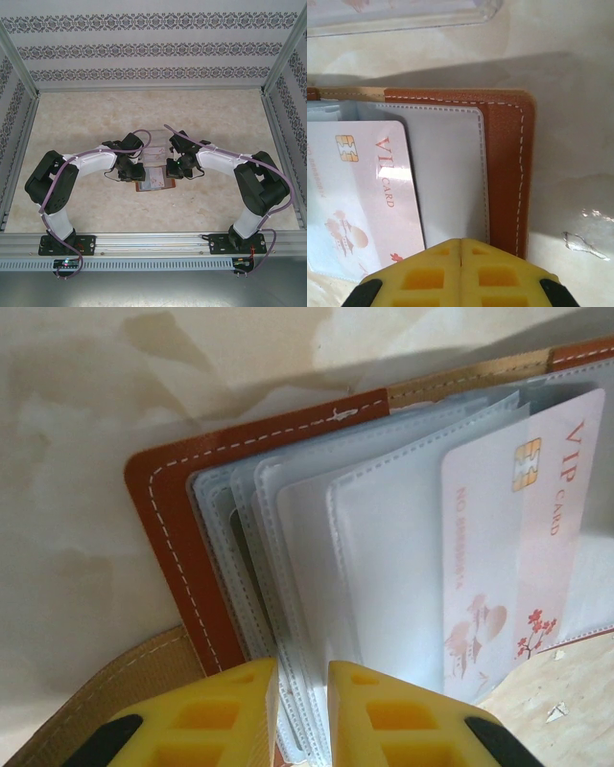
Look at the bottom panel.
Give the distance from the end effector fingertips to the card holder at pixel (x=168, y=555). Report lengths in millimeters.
~45 mm
